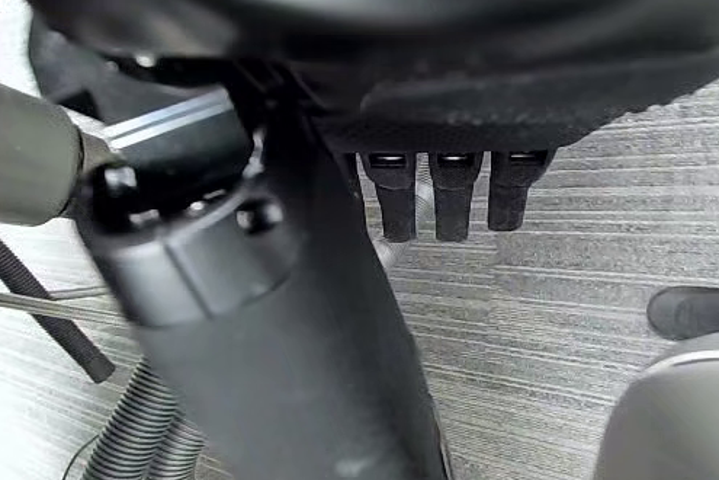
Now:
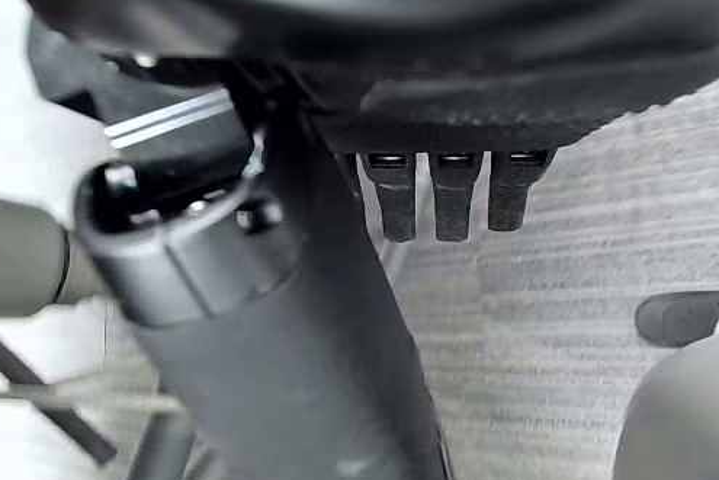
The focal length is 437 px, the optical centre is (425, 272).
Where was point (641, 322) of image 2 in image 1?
[652, 312]
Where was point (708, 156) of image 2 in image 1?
out of view
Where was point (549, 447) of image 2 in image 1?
[540, 420]
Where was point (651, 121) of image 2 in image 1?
[697, 107]
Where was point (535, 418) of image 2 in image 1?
[530, 391]
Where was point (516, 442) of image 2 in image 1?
[507, 412]
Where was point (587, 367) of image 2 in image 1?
[590, 349]
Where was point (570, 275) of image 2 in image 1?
[588, 256]
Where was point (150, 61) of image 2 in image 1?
on the gripper
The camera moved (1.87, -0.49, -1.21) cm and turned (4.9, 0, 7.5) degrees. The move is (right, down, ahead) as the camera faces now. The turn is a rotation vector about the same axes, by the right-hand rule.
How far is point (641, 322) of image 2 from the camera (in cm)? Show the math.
In image 1: (652, 312)
Lens distortion: small
Without the rotation = (652, 312) rotated by (-4.9, 0, -7.5) degrees = (660, 320)
Parallax in x = 660 - 641 = 19 px
Pixels from centre = 660 - 425 = 235 px
Depth = (focal length · move right - pixels from centre · move ahead) / parallax = (437 · 1.87 - 235 · (-1.21)) / 19 = (817.19 - (-284.35)) / 19 = 1101.54 / 19 = 58.0 cm
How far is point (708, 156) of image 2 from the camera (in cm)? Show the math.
In image 1: out of view, so can't triangulate
Depth by eye ≈ 56.7 cm
